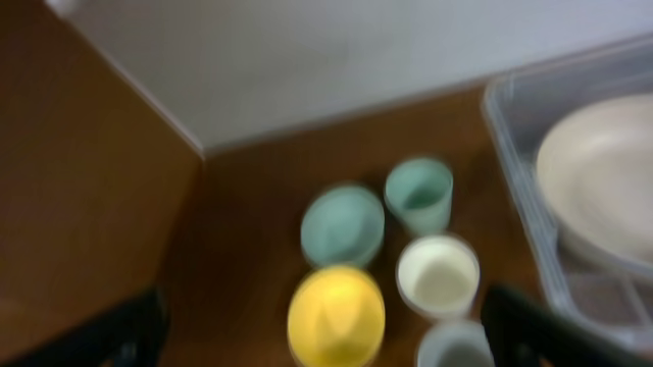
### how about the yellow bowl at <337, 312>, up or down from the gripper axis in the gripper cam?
It has to go down to point at the yellow bowl at <337, 312>.

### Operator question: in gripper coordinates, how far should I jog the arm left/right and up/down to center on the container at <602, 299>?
To center the container at <602, 299> on the tool axis, the gripper moves 27.7 centimeters right and 17.7 centimeters down.

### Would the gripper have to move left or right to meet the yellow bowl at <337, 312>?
Right for the yellow bowl at <337, 312>.

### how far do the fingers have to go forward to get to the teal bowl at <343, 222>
Approx. 35.4 centimeters.

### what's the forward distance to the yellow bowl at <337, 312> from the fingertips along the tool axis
Estimated 23.9 centimeters.

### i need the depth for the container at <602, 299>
About 32.9 centimeters.

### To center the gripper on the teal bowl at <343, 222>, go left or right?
Pretty sure it's right.

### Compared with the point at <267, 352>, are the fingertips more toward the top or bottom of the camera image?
The fingertips are closer to the top edge than the point at <267, 352>.

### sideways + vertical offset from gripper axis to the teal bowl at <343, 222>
To center the teal bowl at <343, 222> on the tool axis, the gripper moves 2.3 centimeters right and 20.1 centimeters down.

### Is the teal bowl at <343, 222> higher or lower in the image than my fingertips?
In the image, the teal bowl at <343, 222> appears higher than the fingertips.

